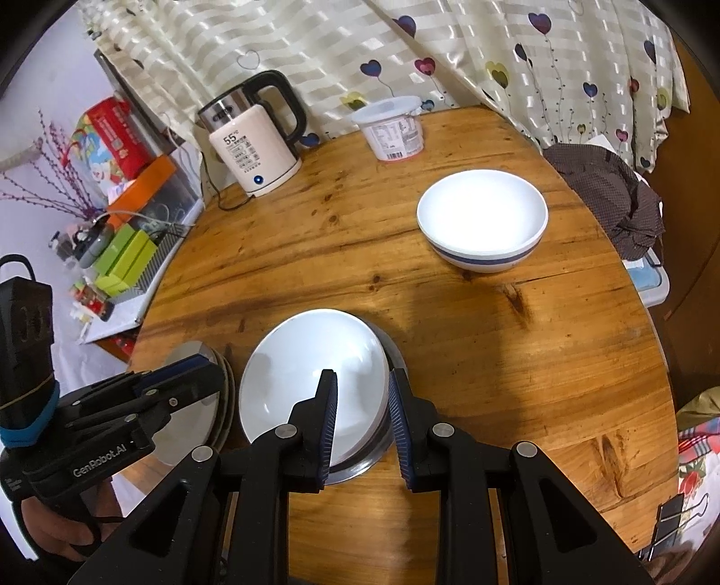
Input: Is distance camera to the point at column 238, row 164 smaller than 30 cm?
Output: Nope
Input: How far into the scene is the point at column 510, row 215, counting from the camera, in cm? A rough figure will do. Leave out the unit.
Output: 22
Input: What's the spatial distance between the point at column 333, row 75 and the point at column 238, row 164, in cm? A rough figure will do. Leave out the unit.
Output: 31
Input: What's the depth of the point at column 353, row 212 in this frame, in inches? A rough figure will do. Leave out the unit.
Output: 14
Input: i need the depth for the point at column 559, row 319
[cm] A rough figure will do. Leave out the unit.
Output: 18
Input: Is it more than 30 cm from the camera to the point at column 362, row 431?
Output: Nope
